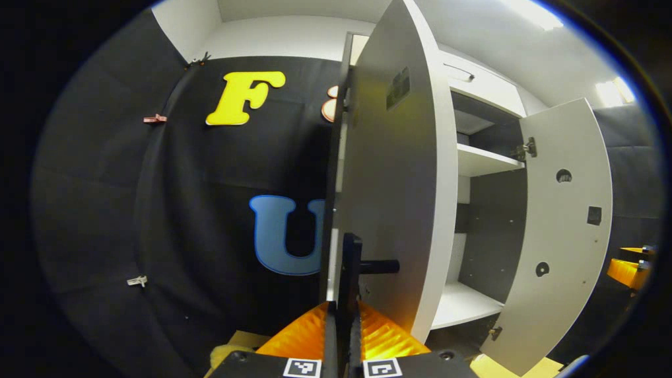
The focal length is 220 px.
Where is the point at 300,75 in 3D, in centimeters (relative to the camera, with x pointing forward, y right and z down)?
(76.9, -15.0, -55.2)

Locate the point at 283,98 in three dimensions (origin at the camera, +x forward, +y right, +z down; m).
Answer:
(0.741, -0.205, -0.406)

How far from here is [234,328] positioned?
62.0cm

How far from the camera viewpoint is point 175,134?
25.41 inches

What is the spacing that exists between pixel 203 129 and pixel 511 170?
106.1cm

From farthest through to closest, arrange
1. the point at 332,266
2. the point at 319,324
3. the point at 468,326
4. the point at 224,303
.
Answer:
the point at 224,303 → the point at 468,326 → the point at 332,266 → the point at 319,324

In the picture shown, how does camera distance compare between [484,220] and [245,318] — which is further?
[245,318]

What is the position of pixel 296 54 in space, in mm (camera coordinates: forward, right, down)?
(815, -191, -743)

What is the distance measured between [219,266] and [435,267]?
2.559 feet

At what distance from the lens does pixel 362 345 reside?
0.222 feet

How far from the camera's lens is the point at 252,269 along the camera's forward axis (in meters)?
0.67

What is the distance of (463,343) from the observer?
1.413ft

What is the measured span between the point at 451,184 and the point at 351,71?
14.75 inches

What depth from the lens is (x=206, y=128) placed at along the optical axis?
2.223 ft

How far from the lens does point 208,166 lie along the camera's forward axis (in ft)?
2.19

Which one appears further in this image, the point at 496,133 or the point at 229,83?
the point at 229,83

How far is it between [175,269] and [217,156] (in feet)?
1.76

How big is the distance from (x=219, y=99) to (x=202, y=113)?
0.09 m

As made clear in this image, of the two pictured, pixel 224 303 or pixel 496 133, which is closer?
pixel 496 133

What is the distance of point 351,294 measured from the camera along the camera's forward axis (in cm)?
10.3

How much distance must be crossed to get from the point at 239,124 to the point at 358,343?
0.81 meters

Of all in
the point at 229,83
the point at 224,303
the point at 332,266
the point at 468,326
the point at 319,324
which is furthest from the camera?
the point at 229,83

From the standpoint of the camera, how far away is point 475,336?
400mm
